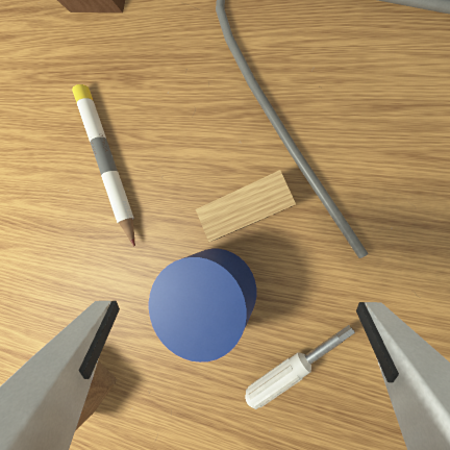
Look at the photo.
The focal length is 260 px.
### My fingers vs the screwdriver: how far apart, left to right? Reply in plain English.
3.5 cm right, more or less.

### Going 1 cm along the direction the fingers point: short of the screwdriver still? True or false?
true

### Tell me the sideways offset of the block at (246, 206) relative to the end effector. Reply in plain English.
For the block at (246, 206): 0.6 cm right.

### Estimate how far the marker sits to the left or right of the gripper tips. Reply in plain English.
Something like 10.1 cm left.

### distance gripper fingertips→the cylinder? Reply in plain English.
My estimate: 5.7 cm.

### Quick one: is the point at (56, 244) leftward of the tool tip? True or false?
true

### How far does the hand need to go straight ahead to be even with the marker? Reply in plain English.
About 12.4 cm along the axis.

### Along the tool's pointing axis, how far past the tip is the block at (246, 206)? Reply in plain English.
The block at (246, 206): 8.1 cm.

